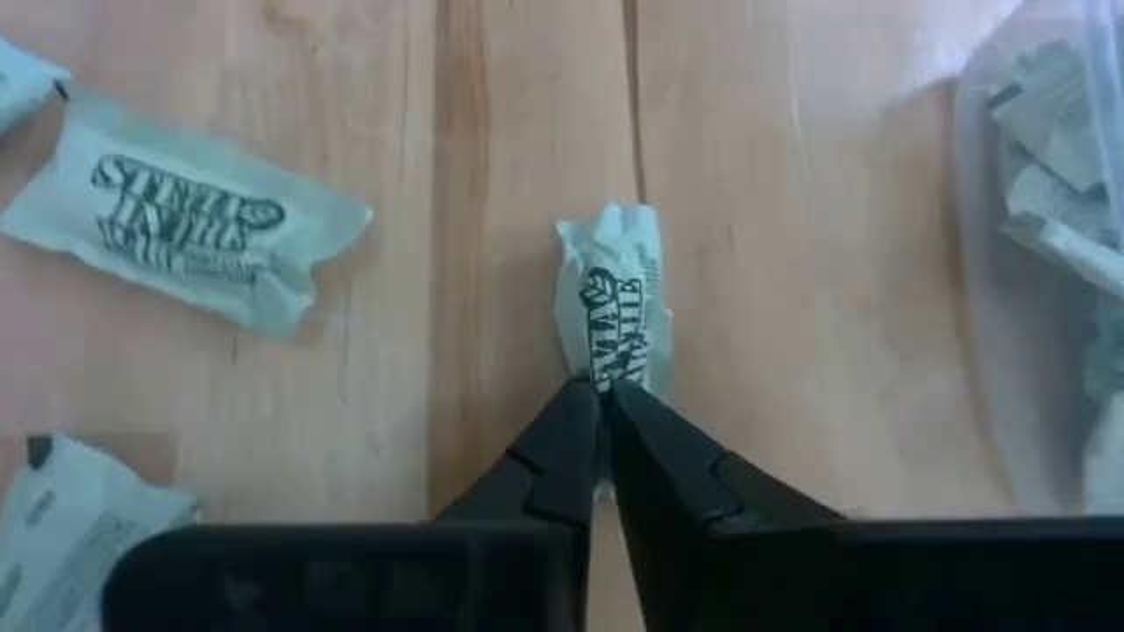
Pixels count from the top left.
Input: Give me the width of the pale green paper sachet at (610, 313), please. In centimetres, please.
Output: 2.1 cm
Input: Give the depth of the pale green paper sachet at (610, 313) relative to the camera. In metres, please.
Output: 0.108 m
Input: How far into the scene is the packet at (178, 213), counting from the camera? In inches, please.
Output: 4.1 in
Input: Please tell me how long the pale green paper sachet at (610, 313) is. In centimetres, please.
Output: 3.6 cm
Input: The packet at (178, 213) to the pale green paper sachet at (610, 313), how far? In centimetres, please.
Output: 8.1 cm
